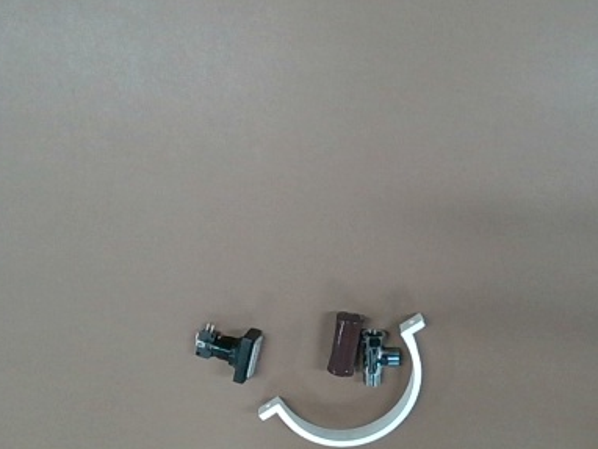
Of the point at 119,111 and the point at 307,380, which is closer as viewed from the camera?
the point at 119,111

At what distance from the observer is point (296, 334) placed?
2.061ft

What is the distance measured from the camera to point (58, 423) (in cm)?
65.4

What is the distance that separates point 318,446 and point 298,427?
4.6 centimetres

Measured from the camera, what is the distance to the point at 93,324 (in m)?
0.634

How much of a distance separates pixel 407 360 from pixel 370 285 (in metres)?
0.092

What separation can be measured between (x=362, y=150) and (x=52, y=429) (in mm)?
445

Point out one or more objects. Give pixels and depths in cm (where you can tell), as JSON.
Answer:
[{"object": "metal fitting", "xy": [374, 355], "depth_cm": 60.7}, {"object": "brown table", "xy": [299, 89], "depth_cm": 58.7}, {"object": "small dark T-shaped bolt", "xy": [230, 351], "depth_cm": 61.1}, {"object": "white half-ring clip", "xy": [371, 432]}]

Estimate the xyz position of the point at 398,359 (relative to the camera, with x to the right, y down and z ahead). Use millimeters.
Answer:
(103, 139, 613)

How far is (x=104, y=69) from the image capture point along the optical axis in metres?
0.591

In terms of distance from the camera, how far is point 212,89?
590mm

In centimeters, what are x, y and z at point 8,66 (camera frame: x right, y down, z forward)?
(-27.2, -14.7, 59.4)

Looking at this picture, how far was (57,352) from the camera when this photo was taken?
64.1cm

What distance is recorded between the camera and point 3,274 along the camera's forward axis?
628 mm

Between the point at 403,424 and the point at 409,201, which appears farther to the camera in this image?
the point at 403,424

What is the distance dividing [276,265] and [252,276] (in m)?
0.027

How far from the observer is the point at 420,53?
0.577 metres
